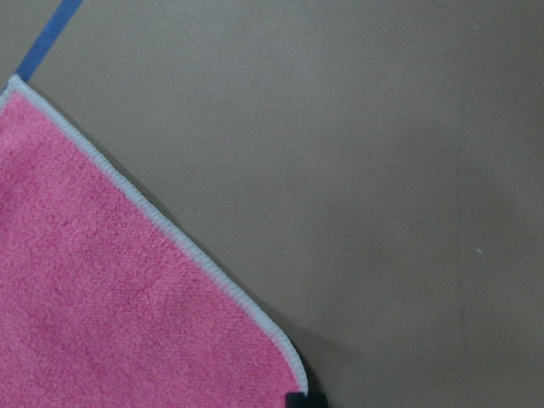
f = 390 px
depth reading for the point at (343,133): 17 centimetres
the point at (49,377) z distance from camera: 21 centimetres
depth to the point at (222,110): 19 centimetres
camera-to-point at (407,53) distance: 17 centimetres
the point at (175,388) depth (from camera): 19 centimetres
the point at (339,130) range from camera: 17 centimetres
